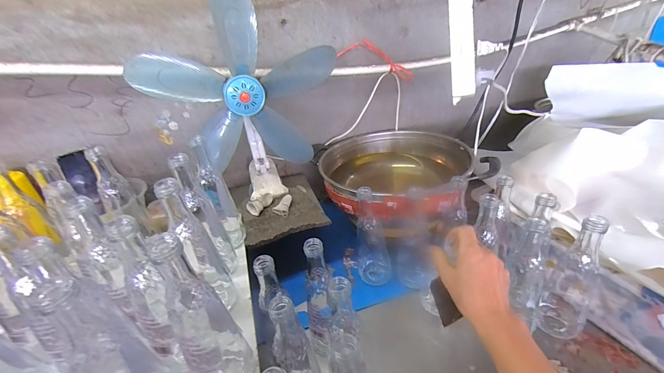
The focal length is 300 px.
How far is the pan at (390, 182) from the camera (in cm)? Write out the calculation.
Endpoints: (317, 165), (474, 165)
Actual size ~ 36.9 cm
Size in the image = 474 - 317 = 157 px
Distance from the camera = focal length * actual size / size in the image = 300 * 36.9 / 157 = 70.5 cm
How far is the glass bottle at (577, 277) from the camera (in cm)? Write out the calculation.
Endpoints: (592, 215), (555, 337)
Actual size ~ 19.4 cm
Size in the image = sqrt((592 - 555)**2 + (337 - 215)**2) = 127 px
Distance from the camera = focal length * actual size / size in the image = 300 * 19.4 / 127 = 45.8 cm
